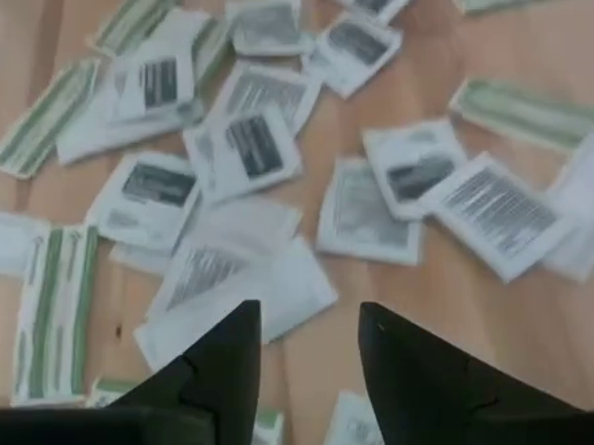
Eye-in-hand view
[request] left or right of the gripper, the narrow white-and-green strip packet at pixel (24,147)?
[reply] Left
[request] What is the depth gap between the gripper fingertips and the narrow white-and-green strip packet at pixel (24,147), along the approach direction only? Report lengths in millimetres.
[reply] About 156 millimetres
